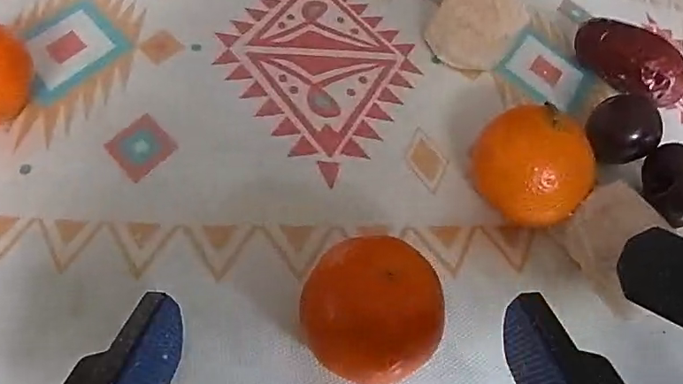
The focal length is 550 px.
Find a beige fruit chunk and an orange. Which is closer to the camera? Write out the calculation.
Beige fruit chunk: at (480, 16), depth ≈ 18.6 cm
Orange: at (372, 295), depth ≈ 11.1 cm
Depths: 11.1 < 18.6
Closer: orange
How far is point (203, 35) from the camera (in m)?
0.19
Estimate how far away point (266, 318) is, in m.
0.13
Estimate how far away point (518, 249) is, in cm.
15.4
